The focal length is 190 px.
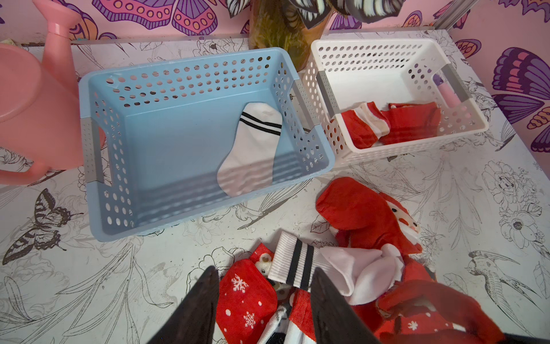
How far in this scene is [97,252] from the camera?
0.853 feet

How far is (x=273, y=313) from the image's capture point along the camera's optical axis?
246 millimetres

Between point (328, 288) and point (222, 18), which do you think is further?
point (222, 18)

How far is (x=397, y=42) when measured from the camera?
0.386 meters

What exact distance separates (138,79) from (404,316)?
419mm

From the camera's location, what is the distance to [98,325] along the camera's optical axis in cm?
23.6

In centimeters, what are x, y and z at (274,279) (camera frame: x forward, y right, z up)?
(25.0, 1.2, -13.5)

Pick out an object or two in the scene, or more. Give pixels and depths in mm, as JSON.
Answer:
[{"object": "white perforated plastic basket", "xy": [386, 45], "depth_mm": 389}, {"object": "blue perforated plastic basket", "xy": [178, 66], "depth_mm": 285}]

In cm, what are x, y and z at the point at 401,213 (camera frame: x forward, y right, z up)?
(32.5, 23.0, -7.1)

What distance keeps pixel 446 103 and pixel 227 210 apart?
48.2 centimetres

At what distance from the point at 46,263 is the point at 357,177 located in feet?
1.575

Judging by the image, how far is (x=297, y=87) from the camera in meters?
0.299

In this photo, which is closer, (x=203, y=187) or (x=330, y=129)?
(x=203, y=187)

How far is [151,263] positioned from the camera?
0.266m

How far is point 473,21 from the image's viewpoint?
0.549 meters

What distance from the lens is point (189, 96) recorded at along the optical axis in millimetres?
340

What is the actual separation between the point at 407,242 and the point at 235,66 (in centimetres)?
37.3

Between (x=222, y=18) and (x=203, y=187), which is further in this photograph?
(x=222, y=18)
